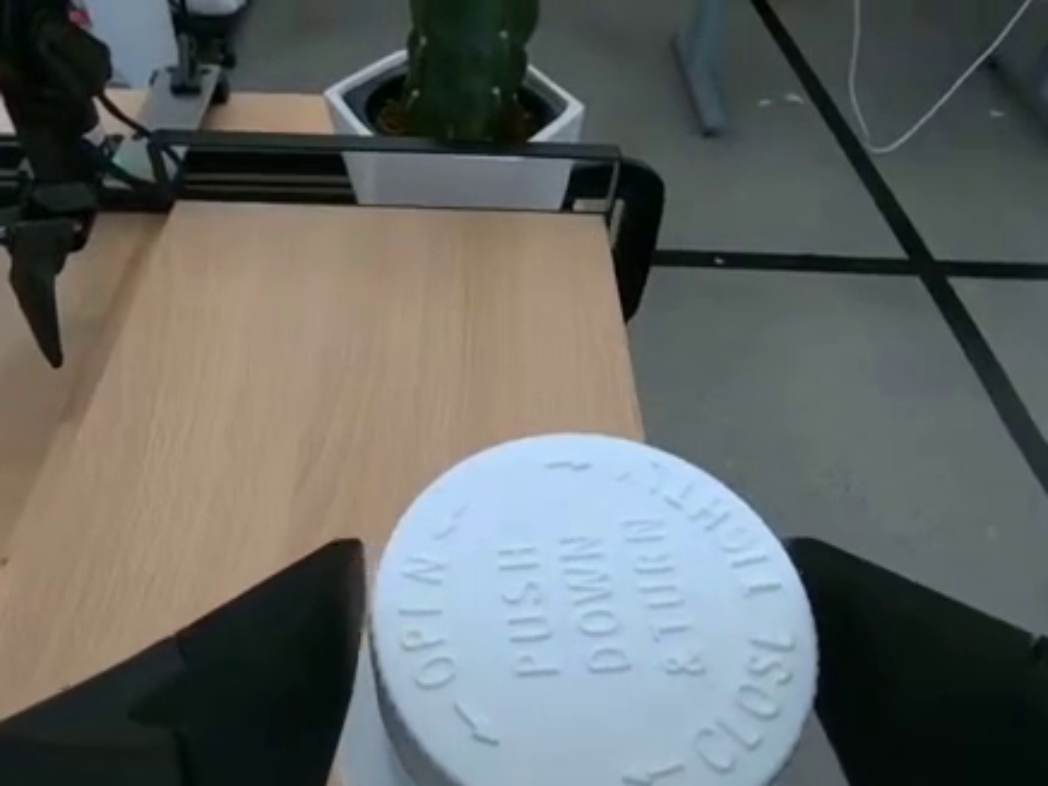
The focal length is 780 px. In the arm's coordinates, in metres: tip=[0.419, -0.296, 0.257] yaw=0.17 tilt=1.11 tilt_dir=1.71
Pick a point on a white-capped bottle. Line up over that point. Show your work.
White-capped bottle: at (590, 628)
Spot straight below the gripper: (570, 568)
Gap right in the image ≈ -0.002 m
Gap up in the image ≈ -0.018 m
Image right, in the arm's axes = (cos(yaw), sin(yaw)) = (cos(0.17), sin(0.17)) = (0.986, 0.169)
Image up, in the arm's axes = (-sin(yaw), cos(yaw)) = (-0.169, 0.986)
Move = gap right * image right + gap up * image up = -0.002 * (0.986, 0.169) + (-0.018) * (-0.169, 0.986) = (0.001, -0.018) m
Target = tip + move = (0.419, -0.296) + (0.001, -0.018) = (0.420, -0.314) m
Length of the move = sqrt(0.001^2 + (-0.018)^2) = 0.018 m
Lined up before the move (within 0.02 m)? 0.018 < 0.02, so yes
